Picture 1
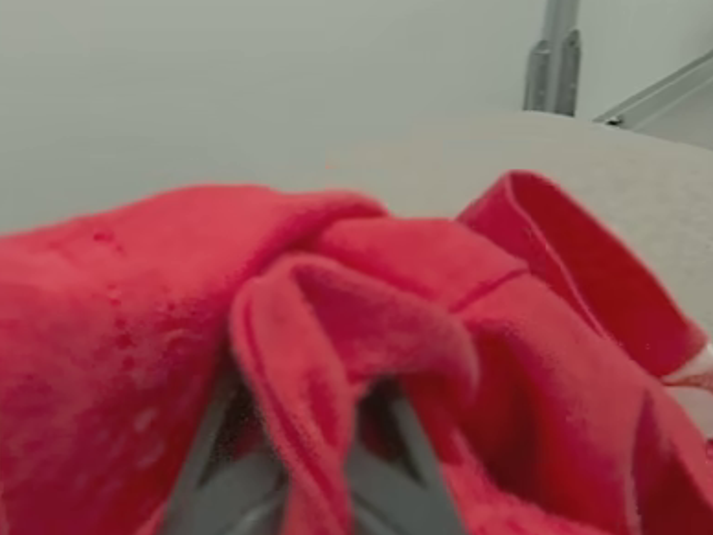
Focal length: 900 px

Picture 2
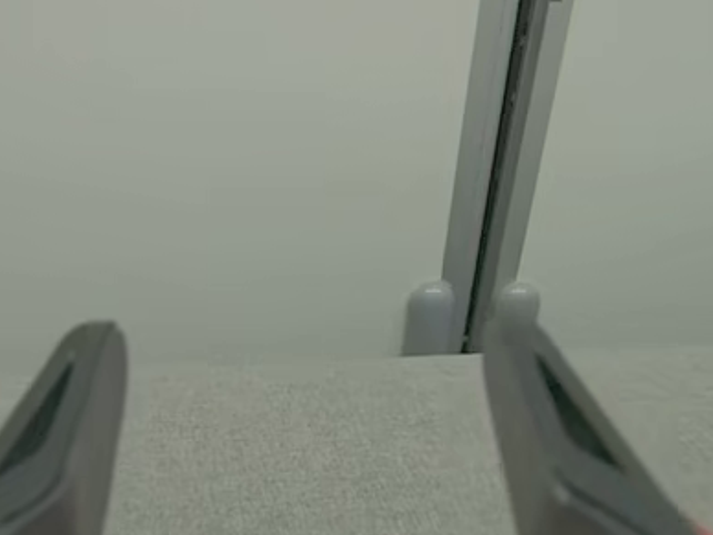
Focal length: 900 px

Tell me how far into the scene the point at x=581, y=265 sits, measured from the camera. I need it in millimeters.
I'd say 767 mm.

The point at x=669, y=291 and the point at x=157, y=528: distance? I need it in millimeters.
Approximately 613 mm.

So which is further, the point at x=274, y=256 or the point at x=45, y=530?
The point at x=274, y=256 is further.

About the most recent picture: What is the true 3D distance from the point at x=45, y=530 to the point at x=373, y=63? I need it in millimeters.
I get 602 mm.

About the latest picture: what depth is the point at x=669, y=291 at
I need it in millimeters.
The depth is 796 mm.

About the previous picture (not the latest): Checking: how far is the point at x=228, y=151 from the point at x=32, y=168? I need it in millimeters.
It comes to 201 mm.

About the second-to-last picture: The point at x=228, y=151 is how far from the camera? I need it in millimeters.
Around 845 mm.

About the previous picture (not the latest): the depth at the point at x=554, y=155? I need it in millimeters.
Somewhere near 628 mm.

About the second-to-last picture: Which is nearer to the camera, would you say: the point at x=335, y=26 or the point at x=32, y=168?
The point at x=32, y=168 is nearer the lens.

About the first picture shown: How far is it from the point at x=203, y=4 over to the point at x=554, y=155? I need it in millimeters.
roughly 334 mm

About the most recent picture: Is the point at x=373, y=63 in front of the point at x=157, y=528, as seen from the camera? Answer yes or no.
no

